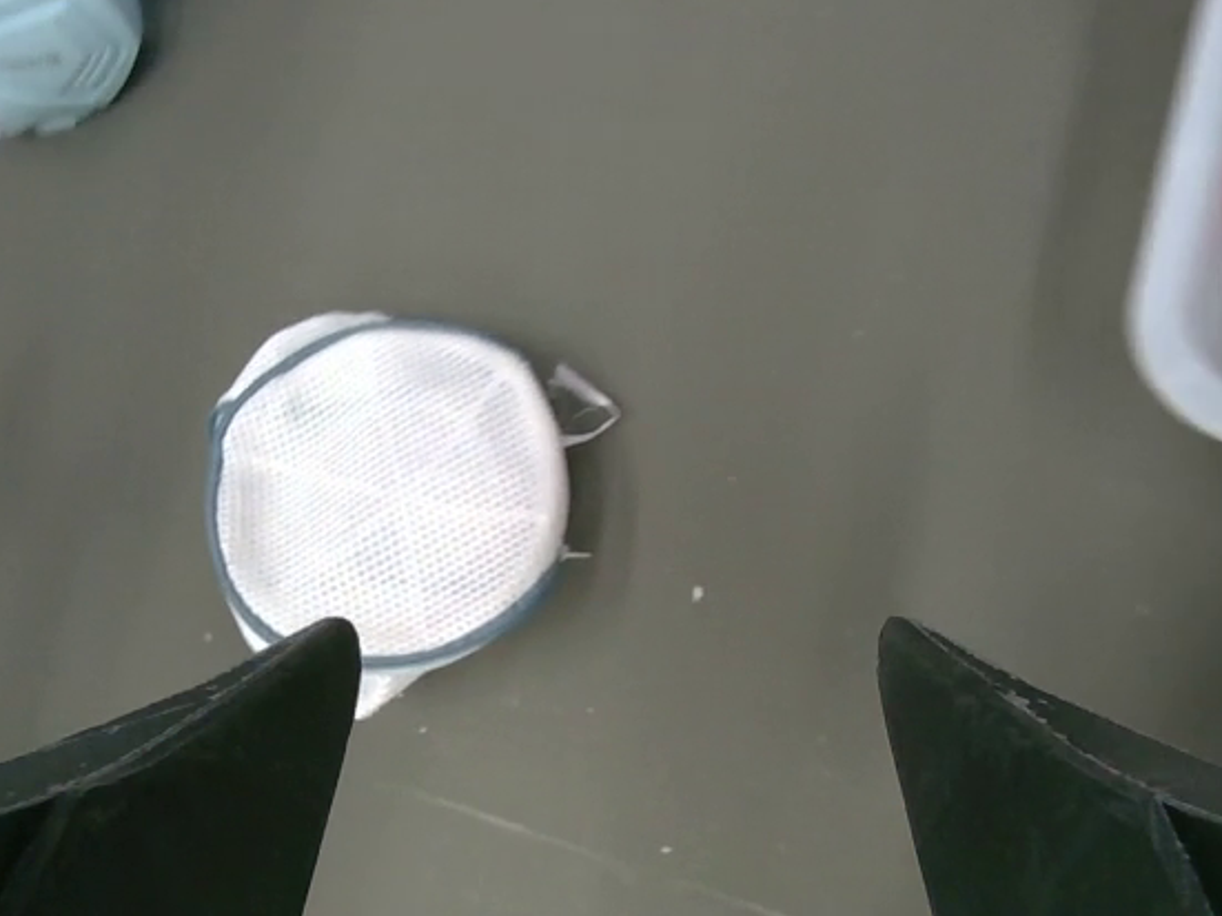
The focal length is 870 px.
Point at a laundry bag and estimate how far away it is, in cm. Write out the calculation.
Location: (389, 480)
Edges: (211, 440), (550, 578)
Size in the image = sqrt((550 - 211)^2 + (578 - 440)^2) = 366 px
Real size: about 16.7 cm
Distance = focal length * real size / size in the image = 870 * 16.7 / 366 = 39.7 cm
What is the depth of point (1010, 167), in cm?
35.5
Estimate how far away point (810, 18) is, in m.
0.40
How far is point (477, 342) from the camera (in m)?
0.39
